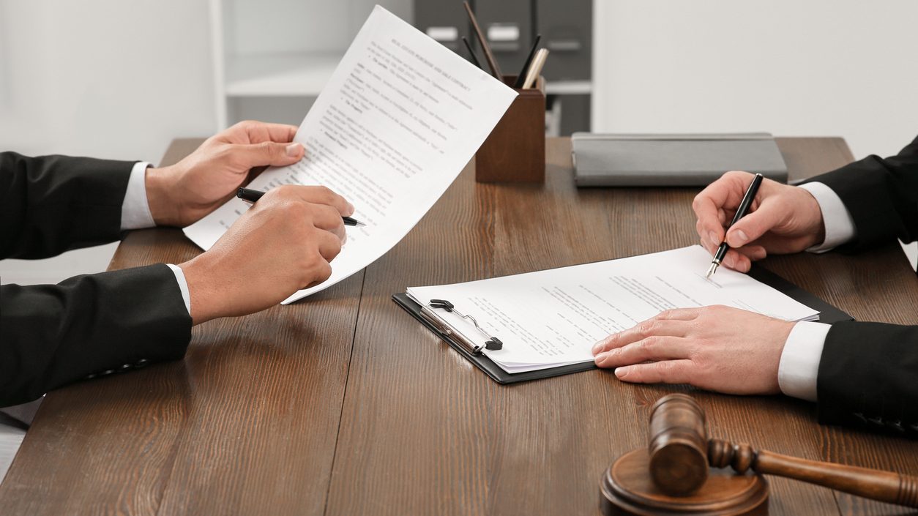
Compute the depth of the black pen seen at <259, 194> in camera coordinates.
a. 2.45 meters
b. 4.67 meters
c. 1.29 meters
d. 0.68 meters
c. 1.29 meters
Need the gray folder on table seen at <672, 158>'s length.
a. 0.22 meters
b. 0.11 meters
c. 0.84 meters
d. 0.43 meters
a. 0.22 meters
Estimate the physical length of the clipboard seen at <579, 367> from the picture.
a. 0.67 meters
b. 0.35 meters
b. 0.35 meters
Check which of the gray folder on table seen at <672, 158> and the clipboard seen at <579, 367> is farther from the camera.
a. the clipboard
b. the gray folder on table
b. the gray folder on table
